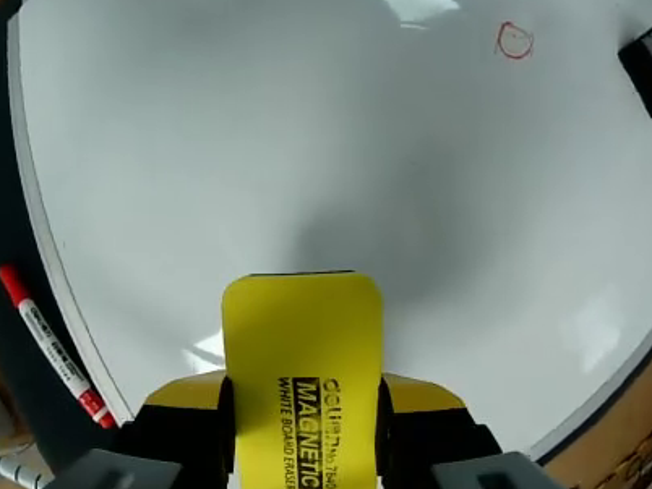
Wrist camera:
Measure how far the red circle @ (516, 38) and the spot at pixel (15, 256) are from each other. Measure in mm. About 412 millimeters apart.
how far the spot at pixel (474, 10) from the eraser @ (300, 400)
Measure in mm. 260 millimeters or so.
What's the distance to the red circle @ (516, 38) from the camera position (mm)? Roughly 187 millimeters.
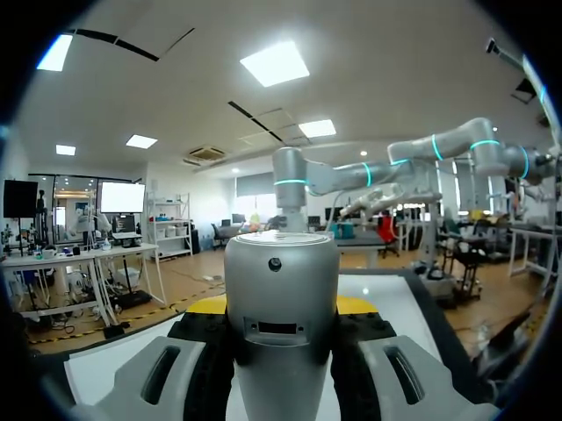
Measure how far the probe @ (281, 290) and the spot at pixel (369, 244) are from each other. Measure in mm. About 1644 millimeters apart.
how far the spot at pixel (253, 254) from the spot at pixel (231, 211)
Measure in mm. 6239 millimeters or so.
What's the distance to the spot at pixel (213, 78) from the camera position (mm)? Roughly 1624 millimeters.
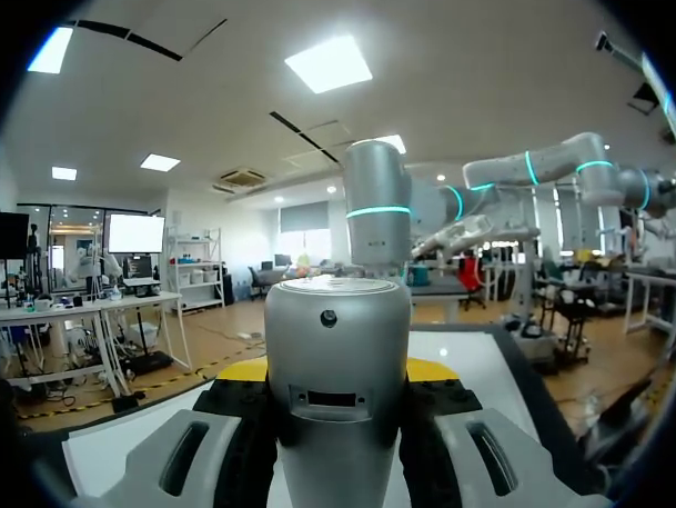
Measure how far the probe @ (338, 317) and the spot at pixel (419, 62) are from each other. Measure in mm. About 2295 millimeters apart.
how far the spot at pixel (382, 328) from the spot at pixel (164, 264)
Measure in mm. 5210 millimeters or so.
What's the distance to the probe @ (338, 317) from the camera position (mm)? Roughly 67 millimeters.
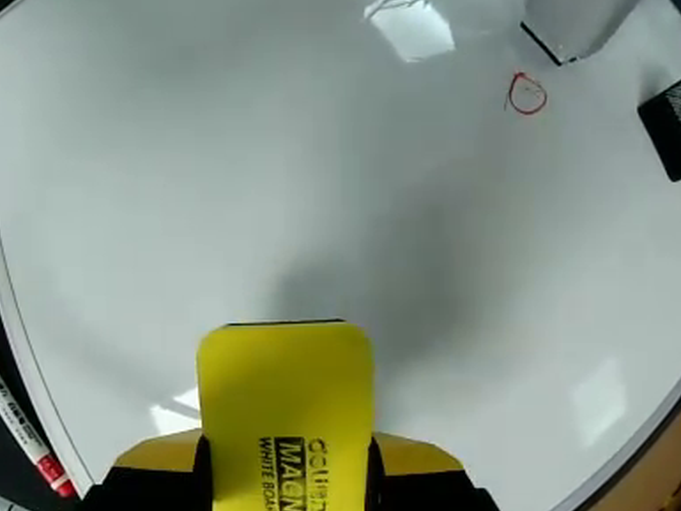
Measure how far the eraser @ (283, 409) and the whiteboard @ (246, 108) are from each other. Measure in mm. About 163 millimeters apart.
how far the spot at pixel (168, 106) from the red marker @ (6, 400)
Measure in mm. 212 millimeters or so.
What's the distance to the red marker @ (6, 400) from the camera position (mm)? Roughly 149 millimeters.
